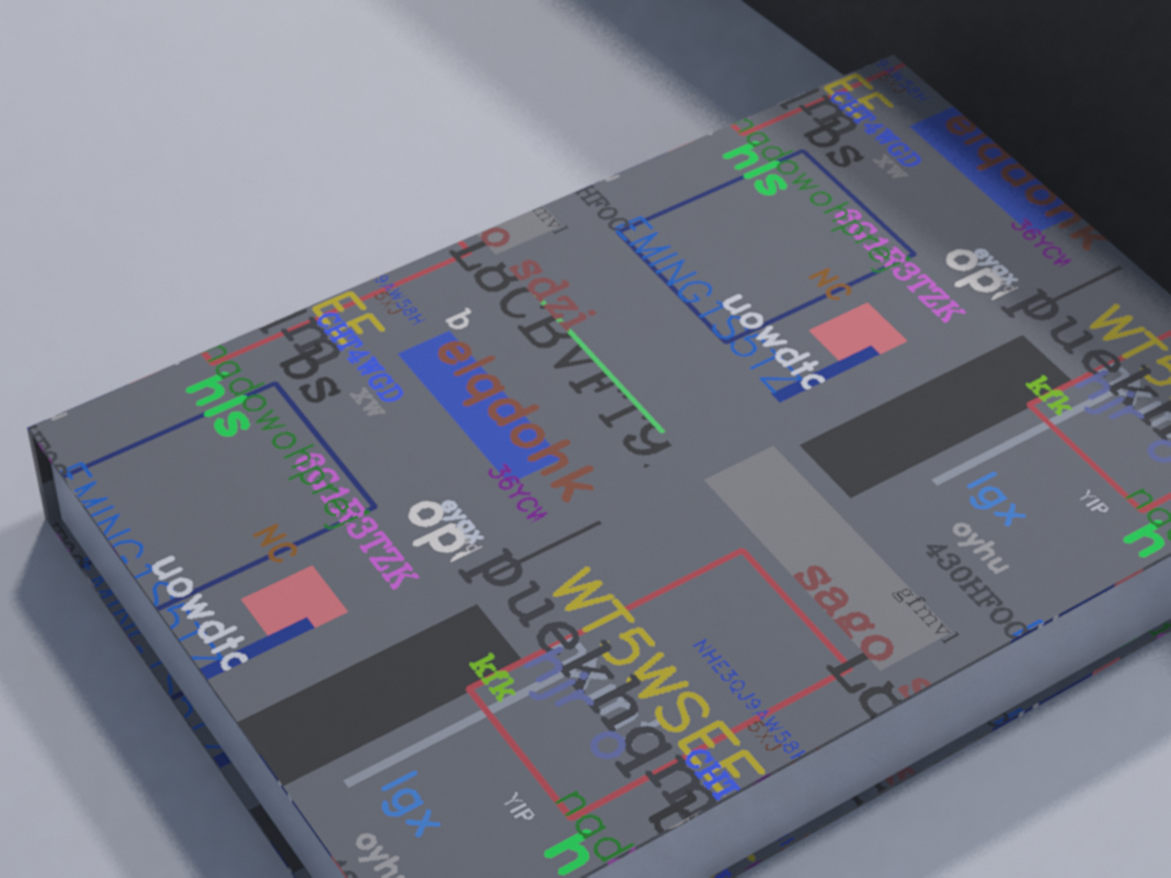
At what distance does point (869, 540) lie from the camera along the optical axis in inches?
15.86

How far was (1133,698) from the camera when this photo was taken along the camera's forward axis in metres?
0.41

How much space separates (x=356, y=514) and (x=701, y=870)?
0.07 m

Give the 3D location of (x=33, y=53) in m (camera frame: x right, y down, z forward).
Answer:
(-0.106, -0.074, 0.514)

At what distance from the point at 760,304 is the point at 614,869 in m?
0.11

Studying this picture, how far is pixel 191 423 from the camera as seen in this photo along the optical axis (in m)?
0.42

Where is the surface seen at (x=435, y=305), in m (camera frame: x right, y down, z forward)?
(-0.024, -0.022, 0.436)

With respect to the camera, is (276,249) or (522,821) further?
(276,249)

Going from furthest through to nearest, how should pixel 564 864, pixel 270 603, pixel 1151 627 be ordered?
1. pixel 1151 627
2. pixel 270 603
3. pixel 564 864

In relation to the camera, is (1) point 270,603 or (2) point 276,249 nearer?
(1) point 270,603

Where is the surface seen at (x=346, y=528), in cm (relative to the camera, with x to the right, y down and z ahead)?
(-3.6, 1.3, 40.3)

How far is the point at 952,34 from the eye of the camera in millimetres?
481

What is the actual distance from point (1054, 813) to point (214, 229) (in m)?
0.19

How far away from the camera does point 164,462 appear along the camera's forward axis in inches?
16.21

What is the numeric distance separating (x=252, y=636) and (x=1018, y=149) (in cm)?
17.7

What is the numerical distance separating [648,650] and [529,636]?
1.7cm

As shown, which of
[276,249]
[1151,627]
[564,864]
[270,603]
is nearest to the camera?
[564,864]

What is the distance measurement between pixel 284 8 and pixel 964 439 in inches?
7.12

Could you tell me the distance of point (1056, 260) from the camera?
44.6cm

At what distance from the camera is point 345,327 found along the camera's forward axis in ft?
1.42

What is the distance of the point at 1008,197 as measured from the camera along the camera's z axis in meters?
0.46

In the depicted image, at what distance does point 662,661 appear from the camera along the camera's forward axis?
1.268 ft
